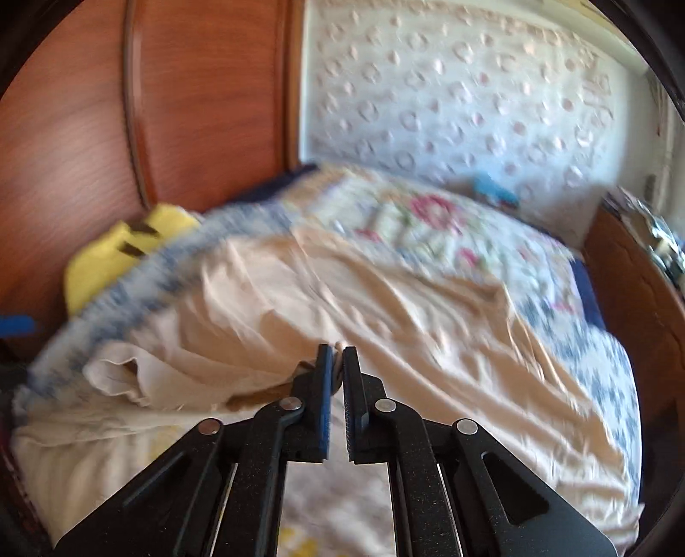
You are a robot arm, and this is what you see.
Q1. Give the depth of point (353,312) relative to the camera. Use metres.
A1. 0.227

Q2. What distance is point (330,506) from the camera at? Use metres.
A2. 0.109

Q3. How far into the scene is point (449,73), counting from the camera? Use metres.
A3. 1.202

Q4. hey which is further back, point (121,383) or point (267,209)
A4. point (267,209)

